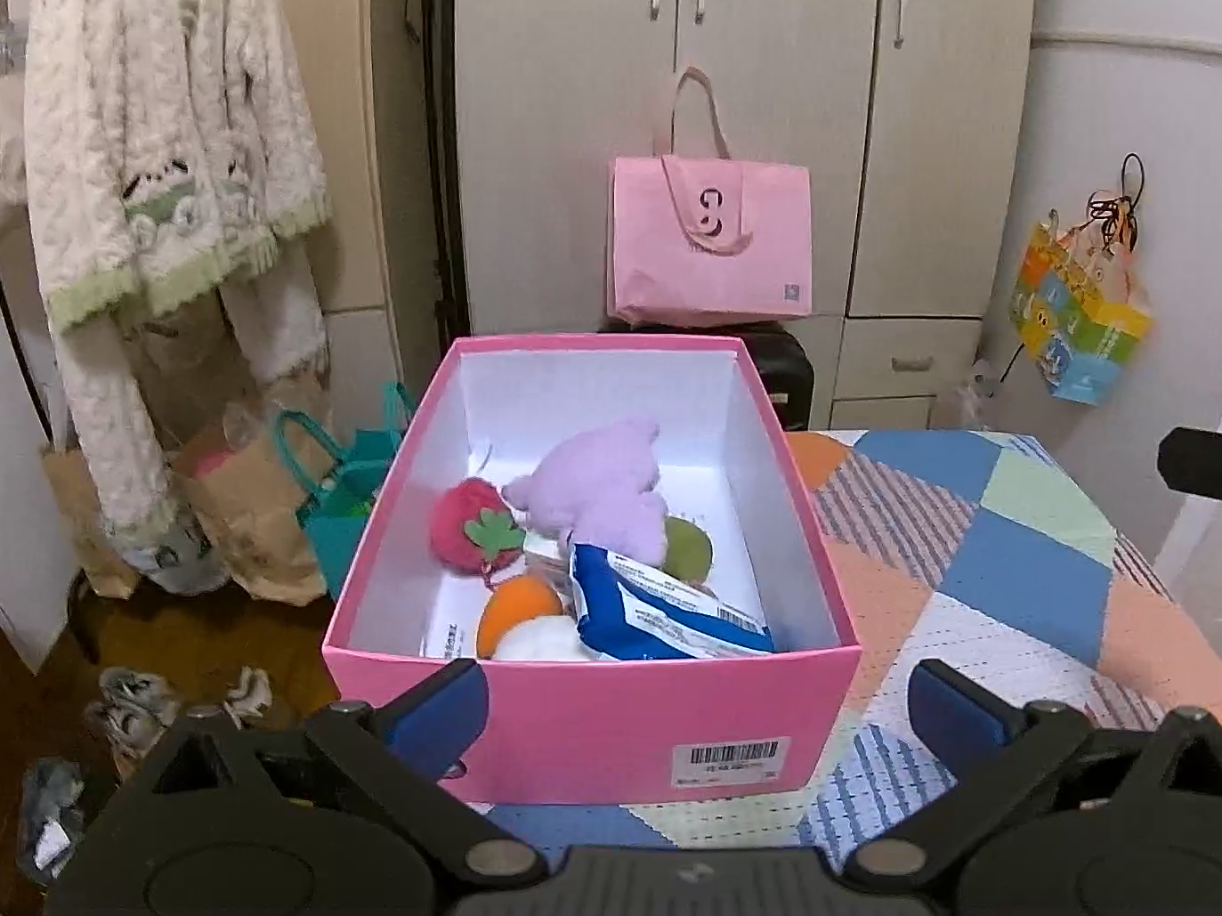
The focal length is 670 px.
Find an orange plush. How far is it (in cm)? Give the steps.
Pixel: (522, 597)
Edge pixels: (477, 630), (550, 587)
Size in pixels = √((550 − 477)² + (630 − 587)²) = 85 px
Real size ≈ 4.7 cm
Distance from the camera = focal length × real size / size in pixels = 670 × 4.7 / 85 = 37.0 cm
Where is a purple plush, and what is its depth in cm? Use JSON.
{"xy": [592, 485], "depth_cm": 35.7}
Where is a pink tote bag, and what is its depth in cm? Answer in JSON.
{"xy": [710, 239], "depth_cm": 97.7}
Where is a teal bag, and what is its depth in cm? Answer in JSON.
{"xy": [335, 513], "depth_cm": 97.6}
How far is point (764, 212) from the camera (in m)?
0.978
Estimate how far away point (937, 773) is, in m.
0.311
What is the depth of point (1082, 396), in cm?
95.0
